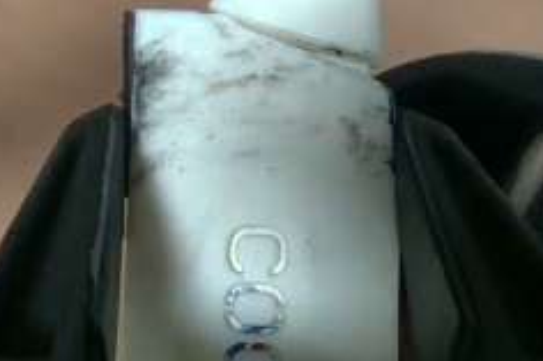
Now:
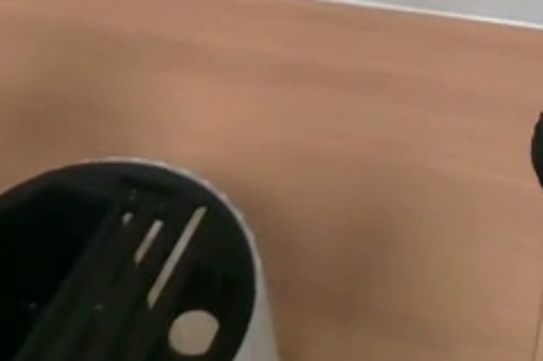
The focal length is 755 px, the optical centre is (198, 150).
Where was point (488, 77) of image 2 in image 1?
out of view
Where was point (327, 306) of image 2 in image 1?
out of view
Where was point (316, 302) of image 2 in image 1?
out of view
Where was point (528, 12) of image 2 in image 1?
out of view
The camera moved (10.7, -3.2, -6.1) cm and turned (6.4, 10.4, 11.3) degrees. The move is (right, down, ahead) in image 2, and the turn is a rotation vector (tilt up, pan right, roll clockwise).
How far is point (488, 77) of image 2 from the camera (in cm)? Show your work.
In image 1: out of view, so can't triangulate
Depth by eye ~ 66.7 cm
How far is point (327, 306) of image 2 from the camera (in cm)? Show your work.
In image 1: out of view, so can't triangulate
Depth by eye ~ 51.8 cm
